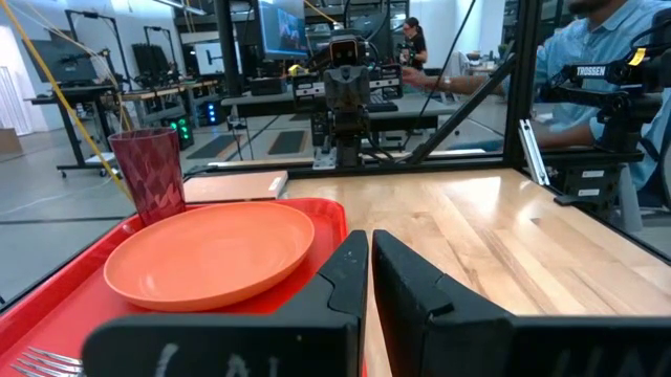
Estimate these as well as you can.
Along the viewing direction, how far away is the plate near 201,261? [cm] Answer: 45.6 cm
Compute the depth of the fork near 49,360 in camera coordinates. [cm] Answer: 31.7 cm
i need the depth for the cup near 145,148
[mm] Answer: 465 mm
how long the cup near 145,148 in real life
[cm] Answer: 13.5 cm
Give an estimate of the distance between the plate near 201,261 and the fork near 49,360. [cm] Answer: 17.7 cm
